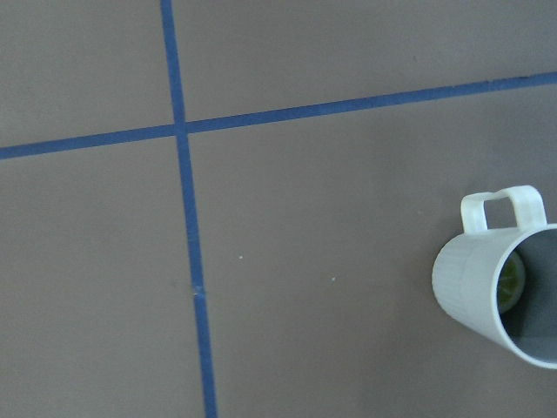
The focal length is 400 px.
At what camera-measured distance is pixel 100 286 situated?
33.1 centimetres

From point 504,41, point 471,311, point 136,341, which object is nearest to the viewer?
point 471,311

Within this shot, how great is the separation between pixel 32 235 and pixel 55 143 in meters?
0.078

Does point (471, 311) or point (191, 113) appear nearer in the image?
point (471, 311)

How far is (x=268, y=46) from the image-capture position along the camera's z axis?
346 mm

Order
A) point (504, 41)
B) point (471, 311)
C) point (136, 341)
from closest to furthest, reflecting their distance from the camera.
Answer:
point (471, 311)
point (136, 341)
point (504, 41)

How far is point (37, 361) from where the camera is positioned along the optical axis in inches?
12.82

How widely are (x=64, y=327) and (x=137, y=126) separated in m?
0.175

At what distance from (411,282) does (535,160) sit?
0.151m

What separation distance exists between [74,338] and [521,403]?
373 mm

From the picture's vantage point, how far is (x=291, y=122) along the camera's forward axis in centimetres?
34.3

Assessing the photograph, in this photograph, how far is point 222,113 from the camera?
1.121 feet

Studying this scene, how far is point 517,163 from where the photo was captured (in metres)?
0.346

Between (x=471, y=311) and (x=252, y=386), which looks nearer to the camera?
(x=471, y=311)

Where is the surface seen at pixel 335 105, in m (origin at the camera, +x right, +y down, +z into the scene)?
(0.048, -0.090, 0.345)

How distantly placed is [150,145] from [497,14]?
32.1 cm

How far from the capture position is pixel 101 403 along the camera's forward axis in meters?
0.325

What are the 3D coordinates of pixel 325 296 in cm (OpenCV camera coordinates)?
(3.8, 7.1, 33.6)

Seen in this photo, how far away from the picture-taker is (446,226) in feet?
1.122

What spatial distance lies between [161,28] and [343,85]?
0.163 metres

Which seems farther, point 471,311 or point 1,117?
point 1,117

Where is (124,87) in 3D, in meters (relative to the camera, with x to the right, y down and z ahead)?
(-0.130, -0.104, 0.341)

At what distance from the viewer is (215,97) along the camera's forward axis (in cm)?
34.2
